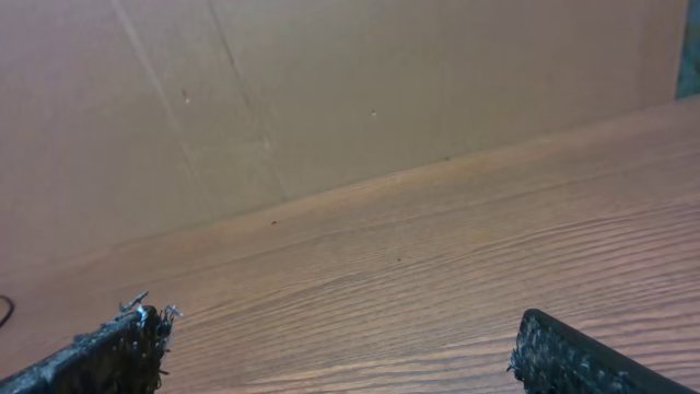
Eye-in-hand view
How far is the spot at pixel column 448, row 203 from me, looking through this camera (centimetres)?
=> approximately 49.0 cm
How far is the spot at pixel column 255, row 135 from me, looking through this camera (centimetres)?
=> approximately 61.5 cm
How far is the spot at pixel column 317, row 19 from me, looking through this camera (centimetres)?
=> approximately 53.5 cm
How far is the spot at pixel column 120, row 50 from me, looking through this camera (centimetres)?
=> approximately 56.1 cm
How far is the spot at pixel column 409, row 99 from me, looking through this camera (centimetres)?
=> approximately 58.2 cm
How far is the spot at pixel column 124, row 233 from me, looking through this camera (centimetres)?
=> approximately 70.8 cm
